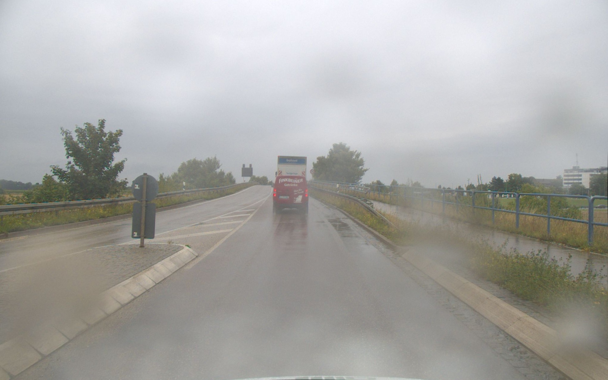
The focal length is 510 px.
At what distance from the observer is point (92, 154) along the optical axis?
3021 cm

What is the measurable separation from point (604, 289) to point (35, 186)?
23.8 meters

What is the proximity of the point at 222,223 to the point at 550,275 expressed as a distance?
51.4ft

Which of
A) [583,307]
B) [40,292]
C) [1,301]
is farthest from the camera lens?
[40,292]

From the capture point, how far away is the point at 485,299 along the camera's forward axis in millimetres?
6768

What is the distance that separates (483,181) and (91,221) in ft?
50.9

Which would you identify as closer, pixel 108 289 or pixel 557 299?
pixel 557 299

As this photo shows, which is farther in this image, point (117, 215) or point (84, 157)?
point (84, 157)

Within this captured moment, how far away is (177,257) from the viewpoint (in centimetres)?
998

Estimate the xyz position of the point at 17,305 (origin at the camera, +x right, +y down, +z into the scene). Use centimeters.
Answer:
(-329, 127, 578)

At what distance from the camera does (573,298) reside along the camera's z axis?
580 cm

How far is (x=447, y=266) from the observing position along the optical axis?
9.23 m

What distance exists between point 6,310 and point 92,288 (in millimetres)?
1320

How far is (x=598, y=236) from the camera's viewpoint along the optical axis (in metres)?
12.2

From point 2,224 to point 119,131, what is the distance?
1691 centimetres

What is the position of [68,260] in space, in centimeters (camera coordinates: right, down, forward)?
(-445, 129, 948)

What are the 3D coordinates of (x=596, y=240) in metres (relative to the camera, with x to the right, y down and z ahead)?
(6.62, 1.18, 11.79)

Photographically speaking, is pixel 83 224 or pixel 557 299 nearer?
pixel 557 299

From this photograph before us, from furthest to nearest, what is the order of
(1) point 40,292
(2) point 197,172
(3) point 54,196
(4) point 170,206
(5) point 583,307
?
(2) point 197,172 → (4) point 170,206 → (3) point 54,196 → (1) point 40,292 → (5) point 583,307

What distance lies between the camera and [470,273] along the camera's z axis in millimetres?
8565

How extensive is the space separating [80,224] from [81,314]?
15090 mm

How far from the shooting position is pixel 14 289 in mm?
6647

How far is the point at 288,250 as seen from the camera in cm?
2544
